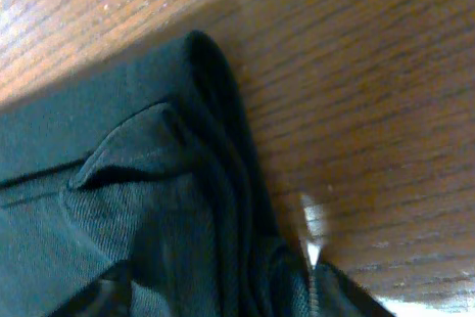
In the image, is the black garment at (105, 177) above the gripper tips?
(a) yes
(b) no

a

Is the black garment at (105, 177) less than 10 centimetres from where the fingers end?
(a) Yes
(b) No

a

